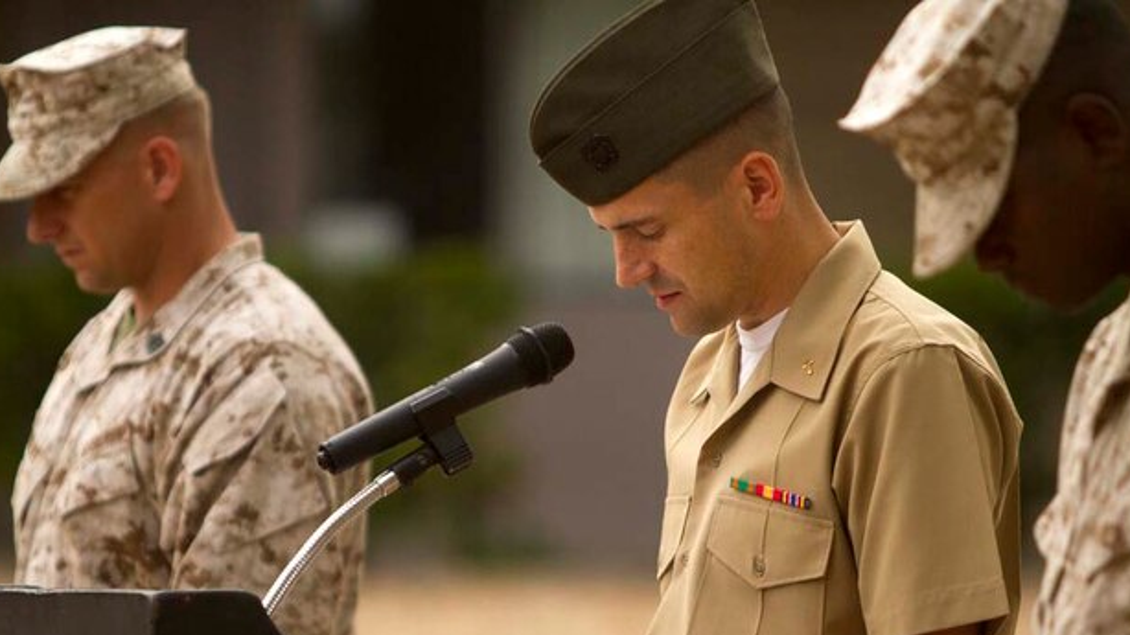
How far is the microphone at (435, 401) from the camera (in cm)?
645.7
